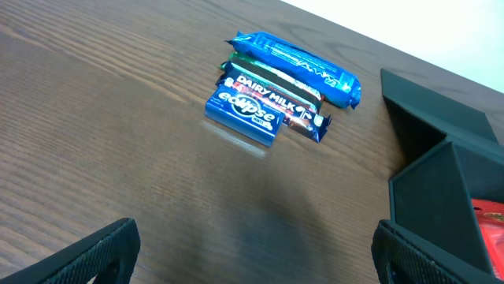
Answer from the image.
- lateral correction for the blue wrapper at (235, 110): Left.
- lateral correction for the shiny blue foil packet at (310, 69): Right.
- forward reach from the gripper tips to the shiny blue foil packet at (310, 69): 10 inches.
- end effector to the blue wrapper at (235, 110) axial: 7 inches.
